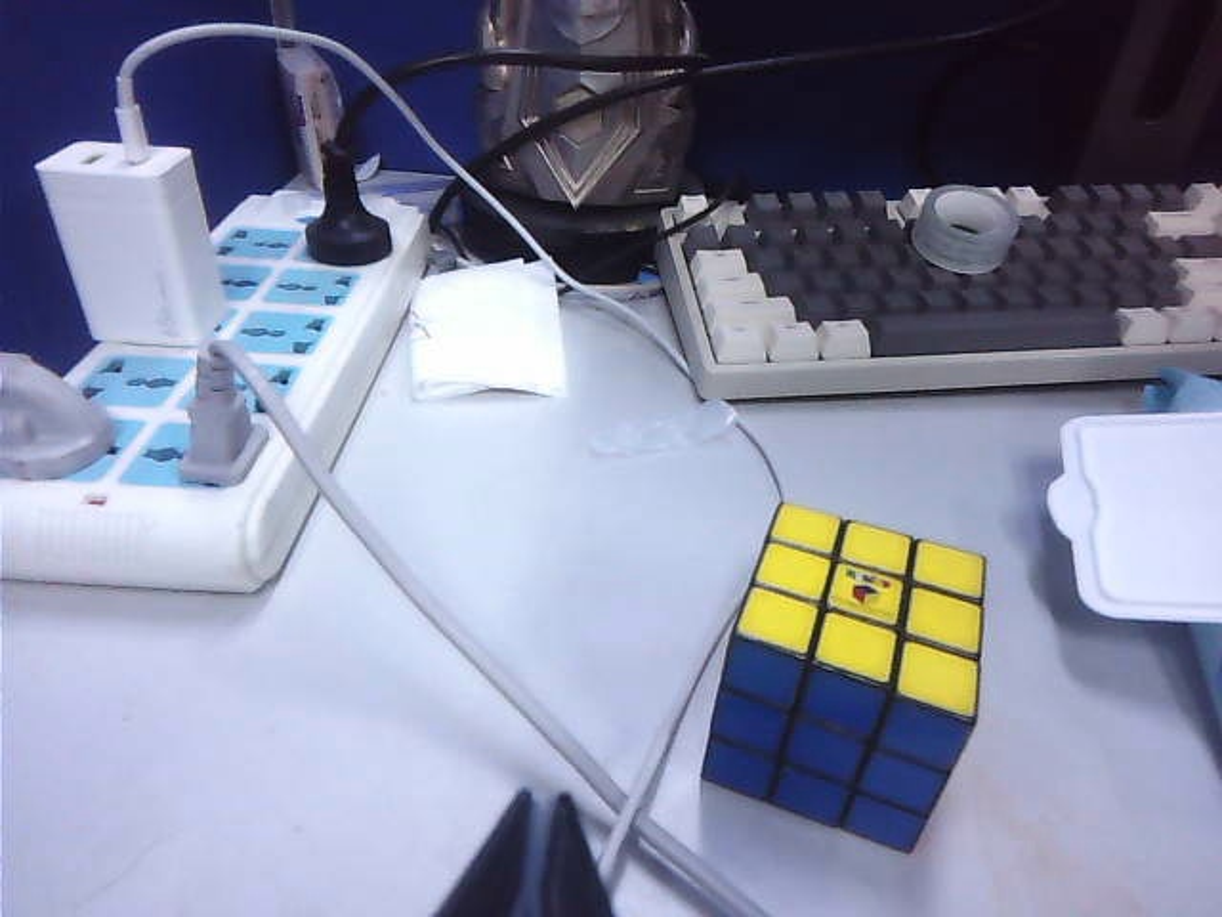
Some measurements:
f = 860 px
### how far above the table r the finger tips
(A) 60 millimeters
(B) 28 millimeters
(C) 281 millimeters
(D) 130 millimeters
(D)

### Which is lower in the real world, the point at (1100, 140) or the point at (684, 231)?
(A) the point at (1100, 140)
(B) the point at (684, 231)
(B)

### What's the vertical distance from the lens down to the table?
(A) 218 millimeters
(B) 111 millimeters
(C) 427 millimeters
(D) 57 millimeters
(A)

